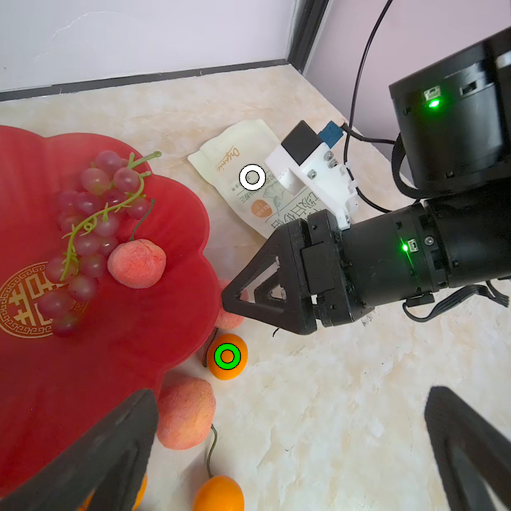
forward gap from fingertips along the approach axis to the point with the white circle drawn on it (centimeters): 28.7
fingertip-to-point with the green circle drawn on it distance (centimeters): 13.9
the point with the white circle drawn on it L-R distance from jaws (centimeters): left: 4.1
